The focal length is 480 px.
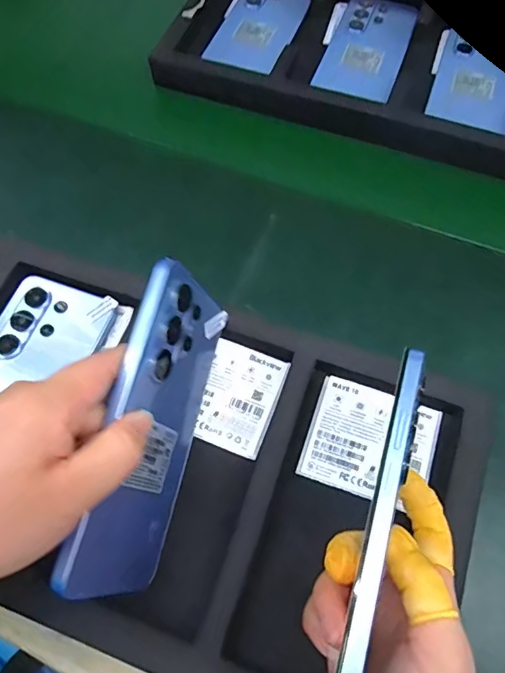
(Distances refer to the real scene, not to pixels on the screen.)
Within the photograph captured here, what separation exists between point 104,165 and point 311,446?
32.1cm

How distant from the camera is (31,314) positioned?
0.35m

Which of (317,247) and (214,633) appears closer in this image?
(214,633)

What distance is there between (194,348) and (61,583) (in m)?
0.14

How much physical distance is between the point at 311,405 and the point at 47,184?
1.056 feet

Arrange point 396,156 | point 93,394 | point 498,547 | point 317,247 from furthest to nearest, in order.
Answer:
point 396,156 → point 317,247 → point 498,547 → point 93,394

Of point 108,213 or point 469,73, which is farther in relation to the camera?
point 469,73

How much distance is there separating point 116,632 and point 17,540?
0.11m

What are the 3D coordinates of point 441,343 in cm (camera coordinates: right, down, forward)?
(14.4, 0.5, 36.3)

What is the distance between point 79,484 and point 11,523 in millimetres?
28

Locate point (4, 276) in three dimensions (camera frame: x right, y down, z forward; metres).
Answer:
(-0.183, -0.044, 0.356)

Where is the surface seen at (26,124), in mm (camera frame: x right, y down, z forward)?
(-222, -209, 475)

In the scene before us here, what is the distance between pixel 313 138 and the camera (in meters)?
0.48

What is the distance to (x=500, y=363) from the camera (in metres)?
0.36

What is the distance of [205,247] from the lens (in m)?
0.41

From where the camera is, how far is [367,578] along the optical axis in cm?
19.3

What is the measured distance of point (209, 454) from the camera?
32.3cm

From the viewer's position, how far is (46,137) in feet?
1.56

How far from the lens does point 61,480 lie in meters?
0.20

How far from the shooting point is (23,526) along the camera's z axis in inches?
7.66

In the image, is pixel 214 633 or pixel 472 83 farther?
pixel 472 83

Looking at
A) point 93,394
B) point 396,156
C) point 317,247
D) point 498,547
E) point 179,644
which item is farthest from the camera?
point 396,156

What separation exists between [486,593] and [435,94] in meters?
0.43
